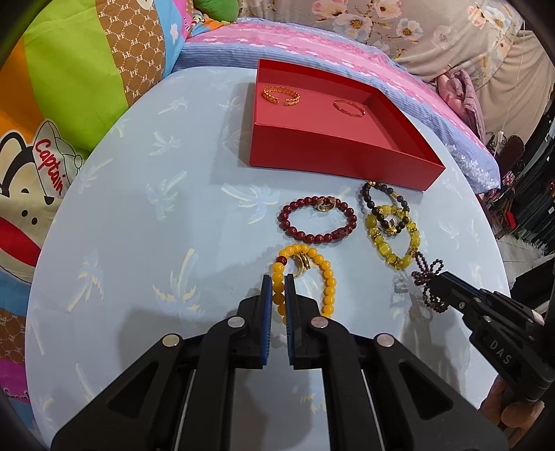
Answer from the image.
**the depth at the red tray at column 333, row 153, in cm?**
18.9 cm

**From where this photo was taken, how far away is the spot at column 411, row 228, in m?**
0.201 m

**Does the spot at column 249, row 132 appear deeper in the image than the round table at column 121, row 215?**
yes

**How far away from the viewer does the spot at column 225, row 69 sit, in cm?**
35.2 cm

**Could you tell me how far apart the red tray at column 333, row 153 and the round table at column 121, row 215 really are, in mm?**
201 mm

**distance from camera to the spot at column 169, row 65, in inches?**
12.4 in

